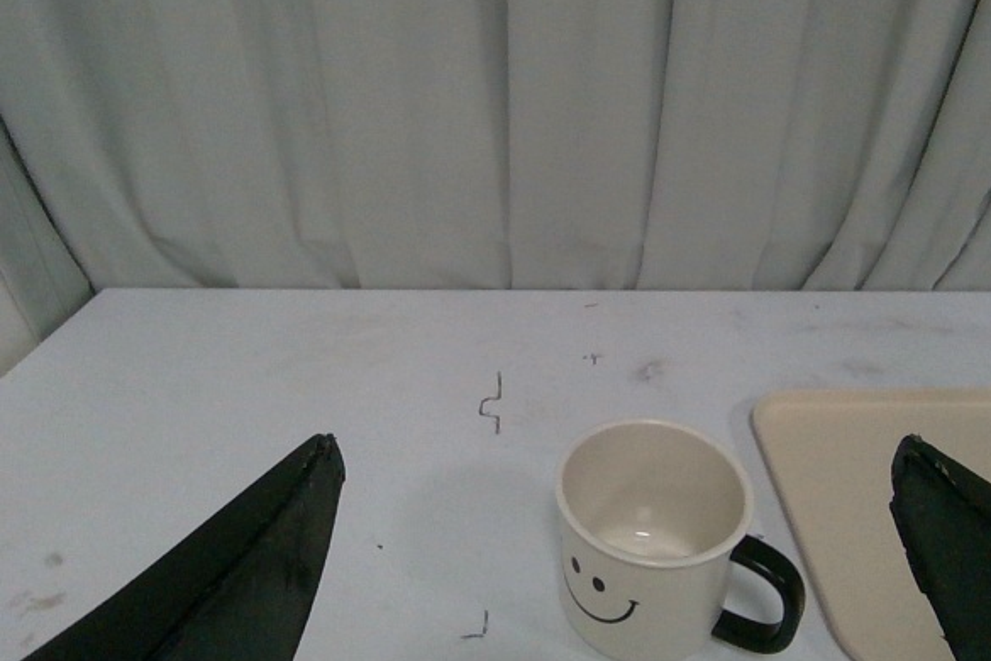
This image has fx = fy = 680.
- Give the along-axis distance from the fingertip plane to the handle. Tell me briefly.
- 12.5 centimetres or so.
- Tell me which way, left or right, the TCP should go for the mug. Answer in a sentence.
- It's right for the mug.
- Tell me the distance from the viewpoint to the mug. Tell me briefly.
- Looks like 38.9 centimetres.
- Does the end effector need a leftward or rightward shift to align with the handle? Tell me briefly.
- Hmm, right.
